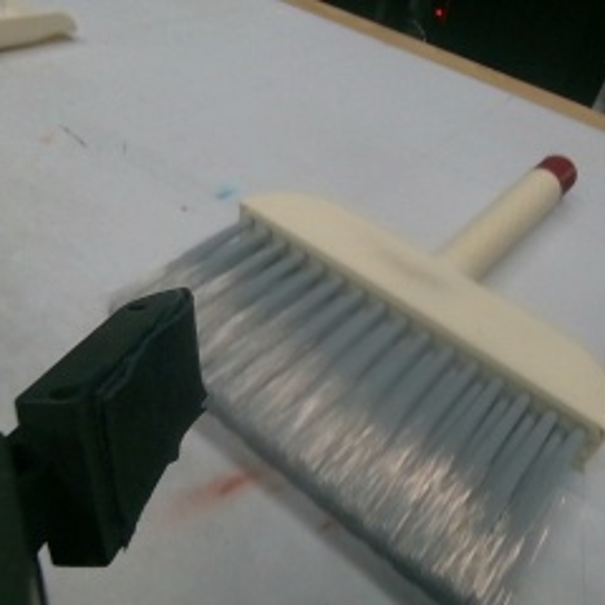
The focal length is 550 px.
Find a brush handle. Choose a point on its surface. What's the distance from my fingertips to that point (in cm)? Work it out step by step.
Where the fingertips would meet: pixel (405, 334), depth ~ 11.2 cm
Brush handle: pixel (525, 205), depth ~ 26.7 cm
Forward = object depth - fingertip depth = 26.7 - 11.2 = 15.5 cm
Right of the fingertips ~ 7.1 cm
Down from the fingertips ~ -5.4 cm
Straight-line distance = sqrt(forward**2 + right**2 + down**2) = sqrt(15.5**2 + 7.1**2 + (-5.4)**2) = 17.9 cm
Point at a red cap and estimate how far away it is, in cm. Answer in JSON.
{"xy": [558, 165], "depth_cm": 29.6}
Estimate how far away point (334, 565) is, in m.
0.146
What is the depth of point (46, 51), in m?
0.339
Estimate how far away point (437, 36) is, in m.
1.953
